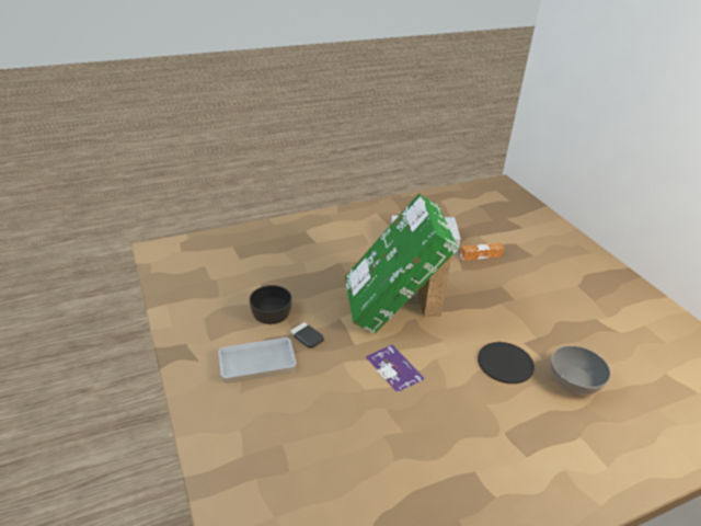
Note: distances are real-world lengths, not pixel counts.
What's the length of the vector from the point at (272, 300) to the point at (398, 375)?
approx. 264 mm
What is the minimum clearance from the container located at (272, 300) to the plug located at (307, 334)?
approx. 30 mm
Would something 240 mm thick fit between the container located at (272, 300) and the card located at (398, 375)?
no
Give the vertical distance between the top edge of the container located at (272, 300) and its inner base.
approx. 24 mm
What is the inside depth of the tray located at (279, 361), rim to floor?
approx. 8 mm
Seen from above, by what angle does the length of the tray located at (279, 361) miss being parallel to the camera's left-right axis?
approx. 15 deg
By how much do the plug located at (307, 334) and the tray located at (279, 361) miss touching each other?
approx. 14 mm
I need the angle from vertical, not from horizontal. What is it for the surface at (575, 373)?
approx. 89 deg
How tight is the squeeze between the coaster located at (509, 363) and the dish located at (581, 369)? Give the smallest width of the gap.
approx. 25 mm
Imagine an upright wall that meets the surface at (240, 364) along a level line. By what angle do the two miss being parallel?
approx. 90 deg
